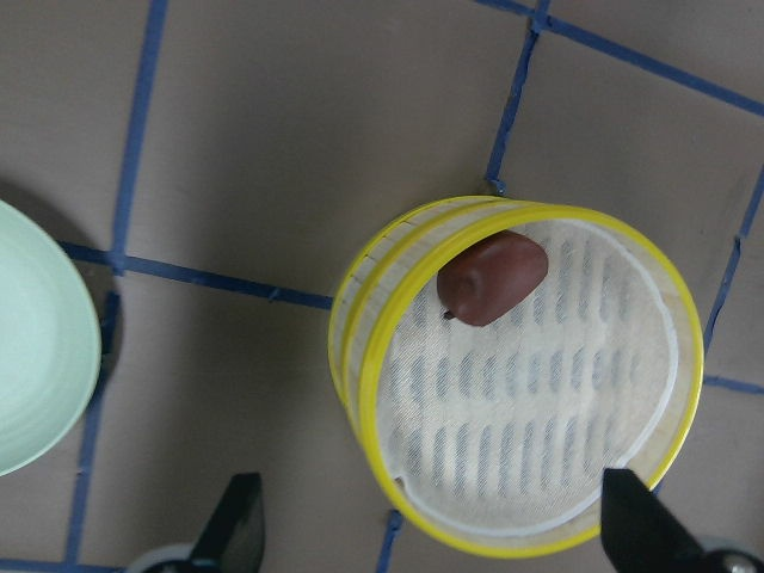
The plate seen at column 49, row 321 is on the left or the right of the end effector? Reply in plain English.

The plate seen at column 49, row 321? left.

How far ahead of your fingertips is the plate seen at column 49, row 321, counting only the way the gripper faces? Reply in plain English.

201 mm from the fingertips.

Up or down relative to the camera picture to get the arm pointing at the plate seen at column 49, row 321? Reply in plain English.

Up, toward the plate seen at column 49, row 321.

